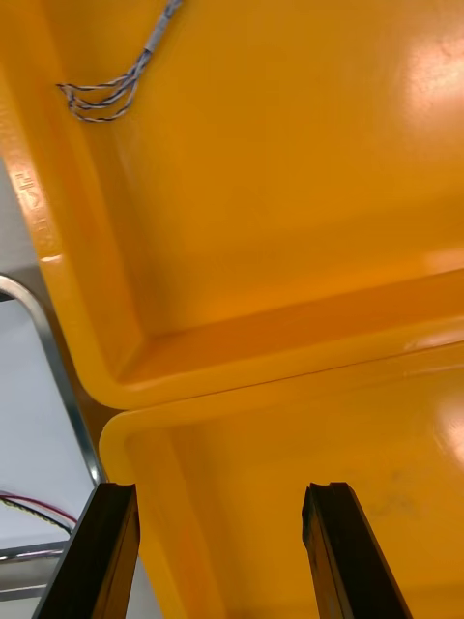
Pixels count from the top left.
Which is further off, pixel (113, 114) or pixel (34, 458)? Pixel (34, 458) is farther.
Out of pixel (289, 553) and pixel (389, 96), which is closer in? The nearer one is pixel (389, 96).
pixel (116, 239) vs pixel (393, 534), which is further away It's pixel (393, 534).
